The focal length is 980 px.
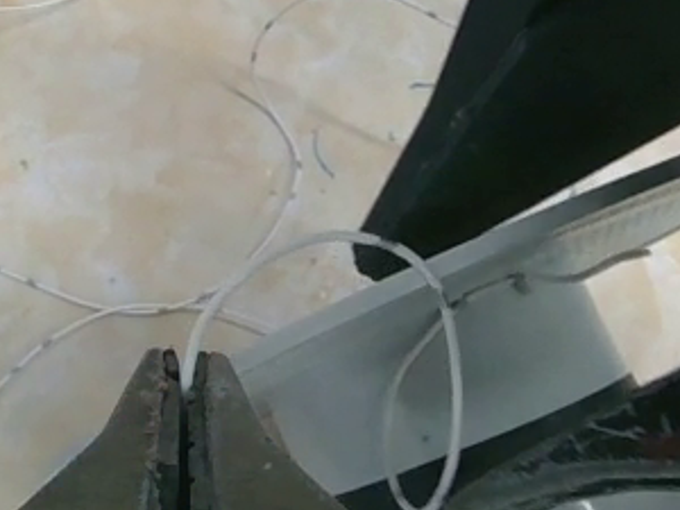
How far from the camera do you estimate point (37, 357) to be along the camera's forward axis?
0.33 m

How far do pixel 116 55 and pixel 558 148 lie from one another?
0.24 meters

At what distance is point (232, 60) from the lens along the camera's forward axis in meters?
0.37

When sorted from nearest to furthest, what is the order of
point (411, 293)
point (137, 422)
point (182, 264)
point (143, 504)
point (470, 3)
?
1. point (143, 504)
2. point (137, 422)
3. point (470, 3)
4. point (411, 293)
5. point (182, 264)

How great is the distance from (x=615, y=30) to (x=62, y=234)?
9.60 inches

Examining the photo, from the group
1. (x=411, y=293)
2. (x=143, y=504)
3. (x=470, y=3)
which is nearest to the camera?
(x=143, y=504)

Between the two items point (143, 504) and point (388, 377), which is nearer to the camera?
point (143, 504)

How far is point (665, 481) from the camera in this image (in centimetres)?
12.5

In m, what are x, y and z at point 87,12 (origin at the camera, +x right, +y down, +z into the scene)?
(-0.097, -0.093, 0.363)

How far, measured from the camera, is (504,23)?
135 mm

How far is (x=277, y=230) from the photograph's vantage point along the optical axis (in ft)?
1.16

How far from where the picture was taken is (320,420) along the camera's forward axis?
188mm

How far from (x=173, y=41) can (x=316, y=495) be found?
11.72 inches

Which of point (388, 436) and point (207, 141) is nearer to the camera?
point (388, 436)

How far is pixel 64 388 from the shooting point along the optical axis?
12.86 inches

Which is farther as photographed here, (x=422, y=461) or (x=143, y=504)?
(x=422, y=461)

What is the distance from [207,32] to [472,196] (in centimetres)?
22.8

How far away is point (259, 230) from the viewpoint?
0.35m

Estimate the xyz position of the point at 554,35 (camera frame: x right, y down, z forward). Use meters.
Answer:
(0.027, -0.029, 0.134)

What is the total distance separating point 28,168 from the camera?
34.4cm

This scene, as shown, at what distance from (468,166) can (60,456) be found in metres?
0.22

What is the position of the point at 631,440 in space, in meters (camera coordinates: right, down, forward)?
(0.035, 0.023, 0.126)

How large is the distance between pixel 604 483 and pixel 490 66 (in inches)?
2.27
